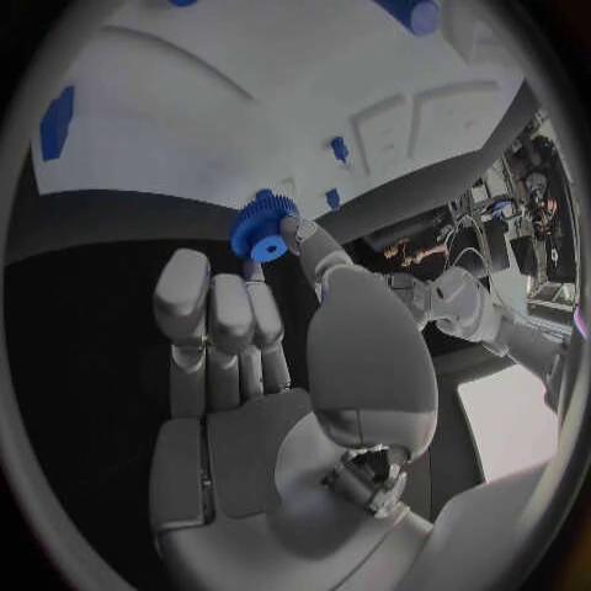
[request] Camera distance of the spot at pixel (188, 206)? Report lengths in cm.
[reply] 16.5 cm
[request] Find the distance between the spot at pixel (168, 138) and the camera. Report lengths in cm.
[reply] 7.8 cm
[request] Straight-line distance, the spot at pixel (287, 127) to the spot at pixel (181, 179)? Report lengths in cm.
[reply] 10.0 cm
[request] How far is the spot at pixel (168, 138) located from the spot at pixel (307, 124)? Report lengths in cm.
[reply] 10.9 cm
[request] Checking: how far is the spot at pixel (153, 193) from my camera right now? Report lengths in cm.
[reply] 12.0 cm
[request] Quick check: how far is the spot at pixel (188, 206) from the spot at pixel (153, 193)? Report lengths in cm.
[reply] 4.8 cm
